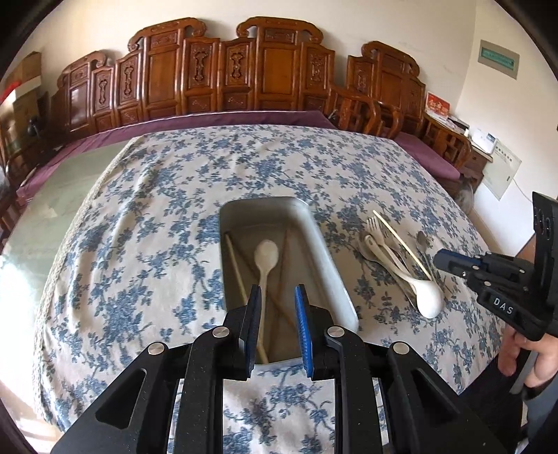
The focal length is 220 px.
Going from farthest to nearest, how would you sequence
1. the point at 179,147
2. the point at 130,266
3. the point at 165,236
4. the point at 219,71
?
the point at 219,71 → the point at 179,147 → the point at 165,236 → the point at 130,266

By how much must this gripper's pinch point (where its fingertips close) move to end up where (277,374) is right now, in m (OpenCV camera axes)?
(-0.001, 0.109, 0.063)

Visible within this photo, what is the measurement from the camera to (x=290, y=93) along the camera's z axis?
42.76 inches

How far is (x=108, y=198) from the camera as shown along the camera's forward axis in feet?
1.128

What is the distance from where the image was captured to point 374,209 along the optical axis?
39.4 cm

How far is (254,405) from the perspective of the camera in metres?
0.167

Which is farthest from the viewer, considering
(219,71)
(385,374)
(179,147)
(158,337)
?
(219,71)

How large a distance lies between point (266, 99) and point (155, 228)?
1135mm

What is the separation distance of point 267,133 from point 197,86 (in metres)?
0.825

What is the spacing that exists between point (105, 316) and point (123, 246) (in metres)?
0.119

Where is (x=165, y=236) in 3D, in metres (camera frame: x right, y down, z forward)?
(-0.175, -0.002, 0.299)

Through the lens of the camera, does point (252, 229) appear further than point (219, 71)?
No

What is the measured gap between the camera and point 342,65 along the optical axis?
3.371 ft

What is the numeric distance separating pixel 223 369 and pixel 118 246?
31.6cm

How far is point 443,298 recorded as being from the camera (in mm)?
267

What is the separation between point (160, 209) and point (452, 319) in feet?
1.737

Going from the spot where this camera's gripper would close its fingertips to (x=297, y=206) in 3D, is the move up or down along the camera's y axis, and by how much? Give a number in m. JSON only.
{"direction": "up", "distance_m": 0.079}

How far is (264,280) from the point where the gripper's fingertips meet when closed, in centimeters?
13.8

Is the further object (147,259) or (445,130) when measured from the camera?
(445,130)

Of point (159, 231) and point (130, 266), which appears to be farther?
point (159, 231)

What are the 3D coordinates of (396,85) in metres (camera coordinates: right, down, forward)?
(0.842, -1.091, 1.072)

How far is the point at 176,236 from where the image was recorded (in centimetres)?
30.1

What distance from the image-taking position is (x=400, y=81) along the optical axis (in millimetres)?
1054

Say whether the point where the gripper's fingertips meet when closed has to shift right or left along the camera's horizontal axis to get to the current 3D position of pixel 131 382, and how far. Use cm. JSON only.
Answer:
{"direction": "left", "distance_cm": 5.0}

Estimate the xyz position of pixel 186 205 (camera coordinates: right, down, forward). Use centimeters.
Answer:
(-16.1, -5.5, 34.7)

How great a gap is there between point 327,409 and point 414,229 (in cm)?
35.7

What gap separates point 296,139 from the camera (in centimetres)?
57.3
